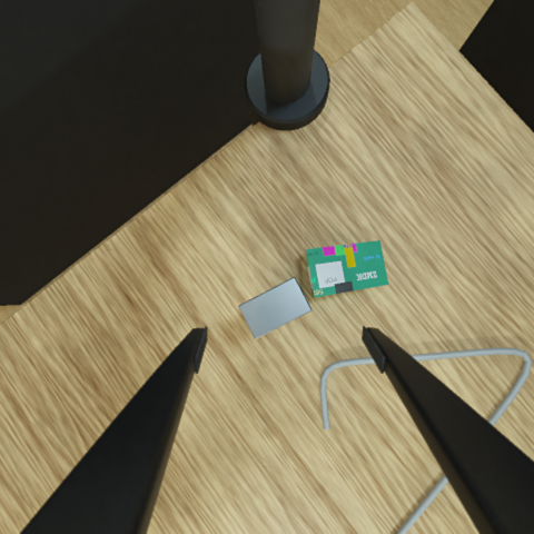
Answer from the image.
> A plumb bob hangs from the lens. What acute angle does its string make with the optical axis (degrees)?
5
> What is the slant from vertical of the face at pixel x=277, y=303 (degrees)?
90
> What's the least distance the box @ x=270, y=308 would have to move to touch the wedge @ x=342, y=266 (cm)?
1
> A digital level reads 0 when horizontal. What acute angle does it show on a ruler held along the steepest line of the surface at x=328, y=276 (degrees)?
24
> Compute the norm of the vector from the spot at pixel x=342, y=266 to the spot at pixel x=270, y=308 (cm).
15
